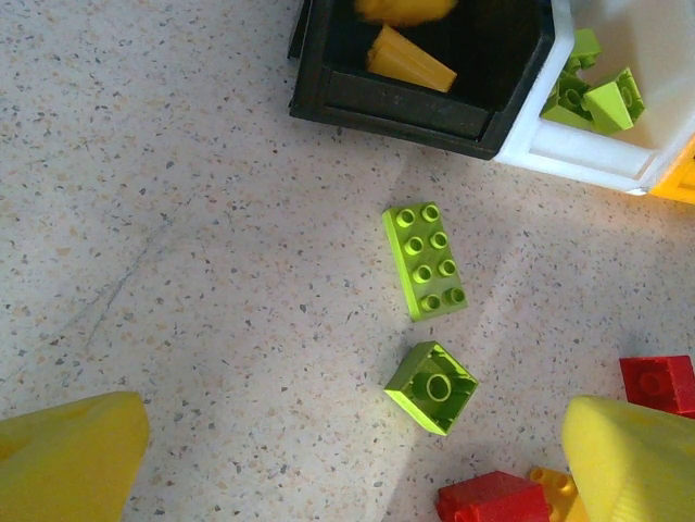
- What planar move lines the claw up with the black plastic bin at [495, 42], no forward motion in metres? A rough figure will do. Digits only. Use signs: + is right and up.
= (0.08, 0.07)
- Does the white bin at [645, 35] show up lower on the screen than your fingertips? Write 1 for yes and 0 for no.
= 0
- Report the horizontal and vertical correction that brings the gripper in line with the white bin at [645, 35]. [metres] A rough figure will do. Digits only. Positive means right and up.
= (0.19, 0.08)
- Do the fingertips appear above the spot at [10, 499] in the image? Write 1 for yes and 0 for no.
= 1
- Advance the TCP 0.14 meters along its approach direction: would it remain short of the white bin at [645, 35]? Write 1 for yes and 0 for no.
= 1
